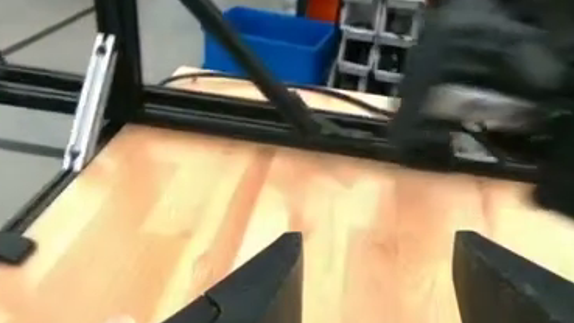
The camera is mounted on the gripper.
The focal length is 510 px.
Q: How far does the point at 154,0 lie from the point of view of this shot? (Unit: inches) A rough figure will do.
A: Maybe 142 inches.
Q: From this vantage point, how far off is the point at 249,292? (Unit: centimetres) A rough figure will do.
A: The camera is 8 centimetres from the point at 249,292.
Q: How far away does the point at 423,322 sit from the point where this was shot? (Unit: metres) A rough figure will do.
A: Maybe 0.39 metres.
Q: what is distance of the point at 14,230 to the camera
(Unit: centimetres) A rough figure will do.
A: 45 centimetres.
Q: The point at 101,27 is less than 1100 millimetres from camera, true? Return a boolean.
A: true
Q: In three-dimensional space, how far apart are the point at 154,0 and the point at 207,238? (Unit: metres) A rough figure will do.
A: About 3.49 metres, straight-line.
